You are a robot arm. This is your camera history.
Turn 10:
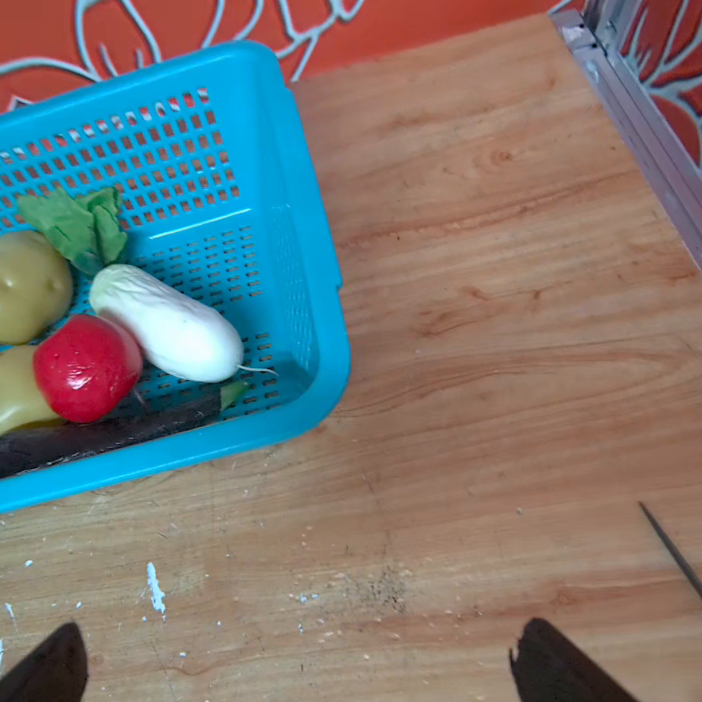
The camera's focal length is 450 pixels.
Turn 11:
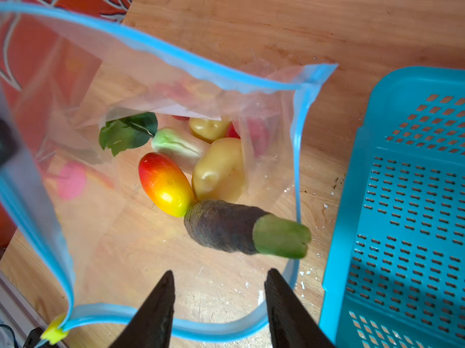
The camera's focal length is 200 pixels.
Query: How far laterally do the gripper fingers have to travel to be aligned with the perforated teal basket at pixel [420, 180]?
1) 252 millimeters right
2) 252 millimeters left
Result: 1
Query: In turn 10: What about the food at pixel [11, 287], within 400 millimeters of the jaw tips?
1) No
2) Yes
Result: 2
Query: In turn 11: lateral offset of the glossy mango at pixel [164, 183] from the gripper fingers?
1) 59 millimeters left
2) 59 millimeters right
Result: 1
